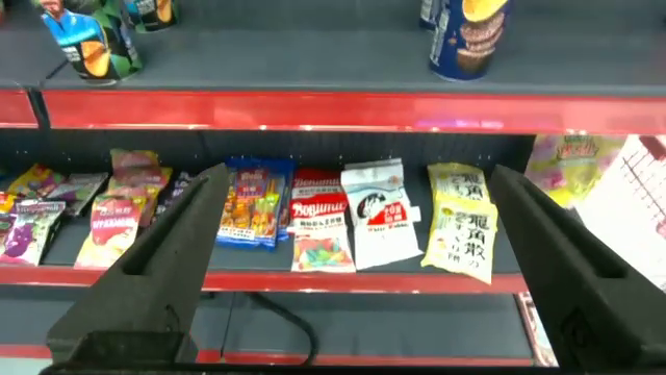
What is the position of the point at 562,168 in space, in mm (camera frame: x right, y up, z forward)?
(496, 46, 735)

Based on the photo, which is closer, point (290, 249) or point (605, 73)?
point (605, 73)

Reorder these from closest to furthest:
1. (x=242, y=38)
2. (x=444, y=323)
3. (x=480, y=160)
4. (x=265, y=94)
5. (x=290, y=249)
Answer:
(x=265, y=94) → (x=242, y=38) → (x=290, y=249) → (x=480, y=160) → (x=444, y=323)

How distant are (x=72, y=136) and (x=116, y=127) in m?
0.61

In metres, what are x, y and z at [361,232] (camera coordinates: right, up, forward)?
(0.062, -0.089, 0.703)

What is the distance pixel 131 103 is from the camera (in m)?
0.36

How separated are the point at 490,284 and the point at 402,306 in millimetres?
409

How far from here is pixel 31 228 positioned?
2.390 feet

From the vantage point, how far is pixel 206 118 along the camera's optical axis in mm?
367

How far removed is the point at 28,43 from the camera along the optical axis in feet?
1.46

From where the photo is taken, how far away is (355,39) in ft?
1.43

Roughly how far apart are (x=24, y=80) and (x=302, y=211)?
475 millimetres

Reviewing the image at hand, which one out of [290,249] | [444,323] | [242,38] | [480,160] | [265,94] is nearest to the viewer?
[265,94]

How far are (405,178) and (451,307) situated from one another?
468 millimetres

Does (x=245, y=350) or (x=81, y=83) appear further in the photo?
(x=245, y=350)

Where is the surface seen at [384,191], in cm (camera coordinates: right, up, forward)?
(11.5, -0.4, 74.6)

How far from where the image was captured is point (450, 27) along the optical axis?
0.34m

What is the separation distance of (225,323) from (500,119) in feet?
3.06

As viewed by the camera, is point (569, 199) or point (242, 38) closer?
point (242, 38)

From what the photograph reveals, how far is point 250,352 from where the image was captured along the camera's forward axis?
962 millimetres

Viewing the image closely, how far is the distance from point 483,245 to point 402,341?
1.451ft

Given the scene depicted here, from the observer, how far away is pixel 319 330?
0.99 metres

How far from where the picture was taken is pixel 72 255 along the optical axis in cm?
71.6
